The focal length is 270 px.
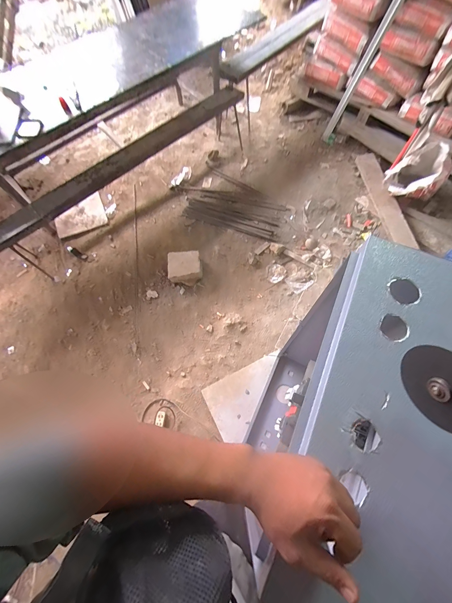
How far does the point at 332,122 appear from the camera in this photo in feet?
6.890

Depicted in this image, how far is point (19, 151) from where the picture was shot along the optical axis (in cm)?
136.3

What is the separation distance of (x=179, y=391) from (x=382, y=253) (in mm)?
1155

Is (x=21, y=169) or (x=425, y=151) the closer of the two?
(x=425, y=151)

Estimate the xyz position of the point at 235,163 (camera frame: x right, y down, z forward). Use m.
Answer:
(0.073, -1.097, 2.105)

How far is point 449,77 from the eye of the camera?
4.418ft

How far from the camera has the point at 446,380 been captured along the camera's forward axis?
29.7 cm

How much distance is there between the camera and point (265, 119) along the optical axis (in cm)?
233.6

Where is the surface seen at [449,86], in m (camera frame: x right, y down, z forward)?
(1.141, -1.097, 1.352)

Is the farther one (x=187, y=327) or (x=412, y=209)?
(x=412, y=209)

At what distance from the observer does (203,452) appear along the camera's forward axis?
0.303 metres

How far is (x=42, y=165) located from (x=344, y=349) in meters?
2.496

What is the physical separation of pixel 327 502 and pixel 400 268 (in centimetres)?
38.7

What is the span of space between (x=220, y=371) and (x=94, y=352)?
0.727 meters

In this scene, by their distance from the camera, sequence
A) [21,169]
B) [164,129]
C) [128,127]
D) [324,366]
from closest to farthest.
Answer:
[324,366] → [164,129] → [21,169] → [128,127]

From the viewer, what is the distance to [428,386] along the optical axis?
312 mm

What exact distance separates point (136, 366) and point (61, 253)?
932mm

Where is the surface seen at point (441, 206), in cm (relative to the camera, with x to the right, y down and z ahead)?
(141.2, -62.3, 173.8)

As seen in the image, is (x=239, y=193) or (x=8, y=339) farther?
(x=239, y=193)

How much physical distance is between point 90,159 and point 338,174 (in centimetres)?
197.6

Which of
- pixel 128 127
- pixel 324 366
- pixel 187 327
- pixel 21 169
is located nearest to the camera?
pixel 324 366

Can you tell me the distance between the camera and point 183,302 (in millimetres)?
1567

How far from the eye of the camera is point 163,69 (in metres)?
1.705
